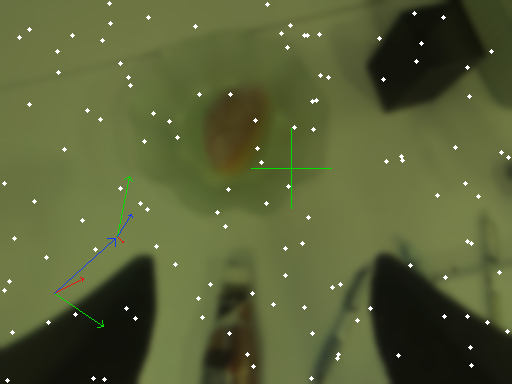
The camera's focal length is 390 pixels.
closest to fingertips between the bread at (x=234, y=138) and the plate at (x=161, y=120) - The bread.
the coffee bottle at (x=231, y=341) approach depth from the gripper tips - 0.198 metres.
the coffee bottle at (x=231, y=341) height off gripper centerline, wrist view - 0.209 metres down.
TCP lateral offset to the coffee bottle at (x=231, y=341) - 0.028 metres to the left.
